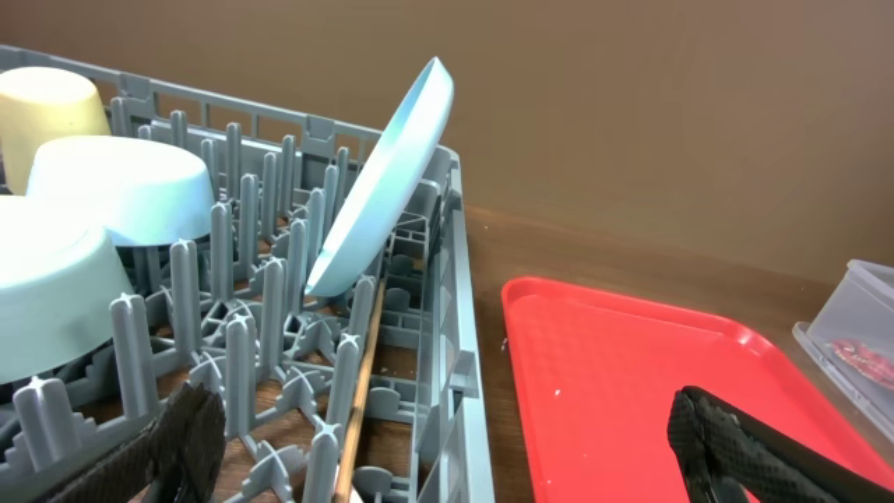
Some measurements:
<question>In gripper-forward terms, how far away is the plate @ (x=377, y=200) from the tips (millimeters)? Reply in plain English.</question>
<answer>153 millimetres more.</answer>
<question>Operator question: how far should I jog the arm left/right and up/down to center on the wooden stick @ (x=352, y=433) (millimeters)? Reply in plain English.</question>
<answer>Move 48 millimetres left and 111 millimetres down.</answer>
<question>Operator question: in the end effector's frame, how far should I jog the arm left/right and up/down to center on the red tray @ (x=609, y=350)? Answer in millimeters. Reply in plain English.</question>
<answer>It's 147 millimetres right and 188 millimetres down.</answer>
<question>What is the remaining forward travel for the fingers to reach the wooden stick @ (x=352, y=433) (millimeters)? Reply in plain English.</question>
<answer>Roughly 95 millimetres.</answer>
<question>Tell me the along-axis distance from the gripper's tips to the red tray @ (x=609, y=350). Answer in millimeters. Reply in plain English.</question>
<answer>259 millimetres or so.</answer>
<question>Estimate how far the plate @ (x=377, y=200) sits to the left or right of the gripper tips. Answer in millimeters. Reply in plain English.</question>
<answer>Looks like 36 millimetres left.</answer>
